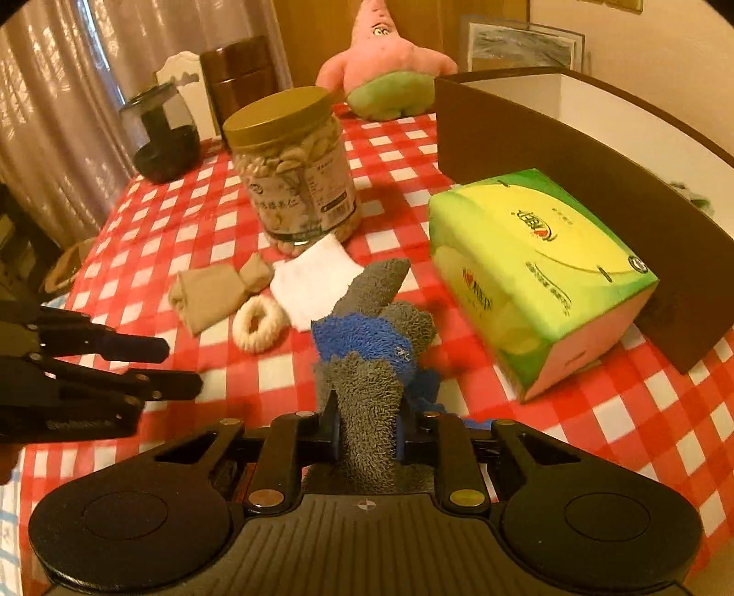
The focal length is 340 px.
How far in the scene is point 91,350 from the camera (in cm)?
16.9

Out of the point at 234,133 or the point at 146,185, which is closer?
the point at 234,133

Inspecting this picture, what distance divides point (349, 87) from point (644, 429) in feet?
1.83

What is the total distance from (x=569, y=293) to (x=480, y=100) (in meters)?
0.21

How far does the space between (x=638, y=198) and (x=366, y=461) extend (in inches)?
8.96

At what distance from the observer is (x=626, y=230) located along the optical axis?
186 mm

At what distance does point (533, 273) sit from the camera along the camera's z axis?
0.16 meters

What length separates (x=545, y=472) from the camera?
61 millimetres

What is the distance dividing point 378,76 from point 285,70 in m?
0.21

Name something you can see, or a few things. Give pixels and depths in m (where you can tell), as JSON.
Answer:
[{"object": "dark glass jar", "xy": [165, 138]}, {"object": "brown open box", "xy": [551, 161], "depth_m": 0.220}, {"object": "green tissue box", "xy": [537, 275], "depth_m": 0.156}, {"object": "pink plush toy", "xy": [381, 60], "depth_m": 0.402}]

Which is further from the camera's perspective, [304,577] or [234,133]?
[234,133]

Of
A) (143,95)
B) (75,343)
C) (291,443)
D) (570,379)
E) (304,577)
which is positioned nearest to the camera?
(304,577)

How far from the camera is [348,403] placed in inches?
4.50

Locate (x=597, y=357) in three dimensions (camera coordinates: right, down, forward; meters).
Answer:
(0.168, 0.029, 0.207)

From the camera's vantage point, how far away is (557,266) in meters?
0.16

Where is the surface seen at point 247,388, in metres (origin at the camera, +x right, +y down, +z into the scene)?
(-0.087, 0.052, 0.237)

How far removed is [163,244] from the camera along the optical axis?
0.37m

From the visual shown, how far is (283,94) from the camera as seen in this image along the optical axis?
0.26m
